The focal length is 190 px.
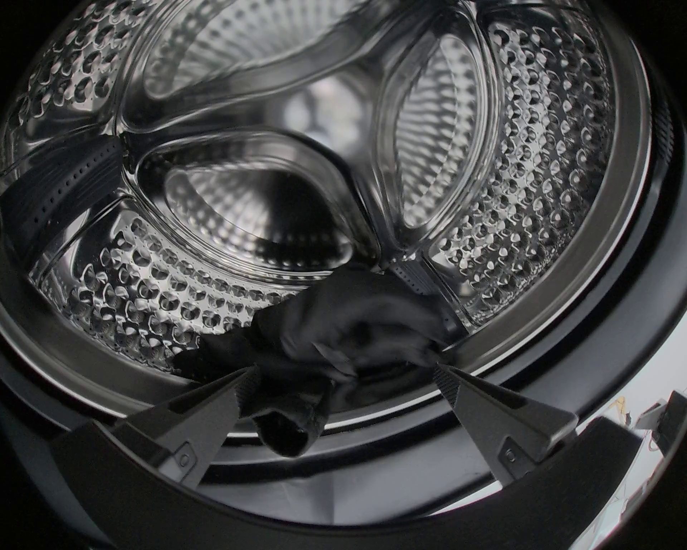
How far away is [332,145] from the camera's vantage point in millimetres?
174

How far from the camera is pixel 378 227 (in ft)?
0.89

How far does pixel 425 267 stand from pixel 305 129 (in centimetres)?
26.8

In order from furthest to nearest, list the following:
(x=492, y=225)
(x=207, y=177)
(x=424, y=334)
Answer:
1. (x=492, y=225)
2. (x=207, y=177)
3. (x=424, y=334)

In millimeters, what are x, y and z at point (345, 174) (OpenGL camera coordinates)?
(2, 115, -200)

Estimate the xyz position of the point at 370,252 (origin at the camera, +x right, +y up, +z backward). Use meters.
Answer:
(0.045, 0.037, -0.310)

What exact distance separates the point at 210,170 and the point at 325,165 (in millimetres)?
136

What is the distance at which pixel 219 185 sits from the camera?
185mm

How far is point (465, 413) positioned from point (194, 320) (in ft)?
0.86

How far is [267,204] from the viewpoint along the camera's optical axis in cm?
21.7

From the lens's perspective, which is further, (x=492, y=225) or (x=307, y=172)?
(x=492, y=225)

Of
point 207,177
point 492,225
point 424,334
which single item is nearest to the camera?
point 424,334

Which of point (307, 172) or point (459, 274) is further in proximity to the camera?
point (459, 274)

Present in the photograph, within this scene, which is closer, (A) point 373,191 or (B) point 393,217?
(A) point 373,191

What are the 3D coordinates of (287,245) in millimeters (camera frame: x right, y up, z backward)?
(-85, 43, -272)

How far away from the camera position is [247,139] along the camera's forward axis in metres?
0.15

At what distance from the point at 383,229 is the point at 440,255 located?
0.374 feet

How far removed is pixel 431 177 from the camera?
0.25 metres

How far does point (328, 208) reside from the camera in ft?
0.77

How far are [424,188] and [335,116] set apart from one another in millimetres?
172

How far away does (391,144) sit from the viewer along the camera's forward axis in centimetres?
18.4

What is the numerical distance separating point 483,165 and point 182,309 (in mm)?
464

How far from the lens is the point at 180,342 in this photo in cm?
15.8
